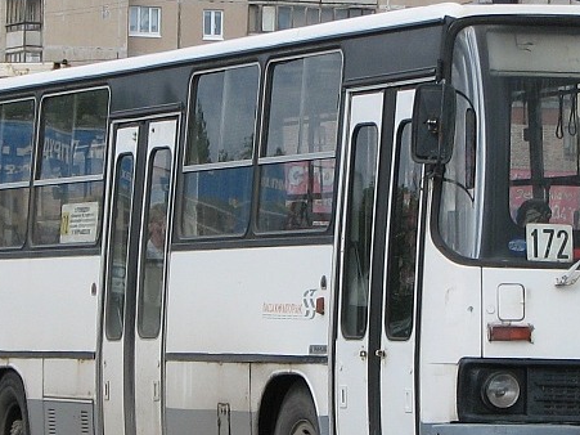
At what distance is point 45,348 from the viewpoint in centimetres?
1666

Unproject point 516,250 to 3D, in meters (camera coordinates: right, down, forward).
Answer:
(1.10, 0.16, 12.38)

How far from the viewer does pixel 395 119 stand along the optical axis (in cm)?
1308

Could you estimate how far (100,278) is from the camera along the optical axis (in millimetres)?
15990

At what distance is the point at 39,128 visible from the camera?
56.5 feet

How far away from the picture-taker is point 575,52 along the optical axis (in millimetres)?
12665

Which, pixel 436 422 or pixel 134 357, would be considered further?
pixel 134 357

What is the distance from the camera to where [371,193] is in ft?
43.2

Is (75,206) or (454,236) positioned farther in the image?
(75,206)

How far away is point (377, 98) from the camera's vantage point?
43.5ft

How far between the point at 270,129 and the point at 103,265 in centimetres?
210

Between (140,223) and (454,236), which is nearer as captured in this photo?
(454,236)

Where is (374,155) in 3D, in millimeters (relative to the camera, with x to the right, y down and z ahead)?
(440, -323, 13185)

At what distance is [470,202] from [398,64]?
41.2 inches

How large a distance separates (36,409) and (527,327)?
537 centimetres

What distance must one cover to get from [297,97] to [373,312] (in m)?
1.68

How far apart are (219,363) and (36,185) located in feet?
9.99

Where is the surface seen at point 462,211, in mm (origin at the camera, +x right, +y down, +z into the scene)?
(843, -28, 12434)

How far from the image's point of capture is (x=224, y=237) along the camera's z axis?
1461 centimetres

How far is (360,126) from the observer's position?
527 inches

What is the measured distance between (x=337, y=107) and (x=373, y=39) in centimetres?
47
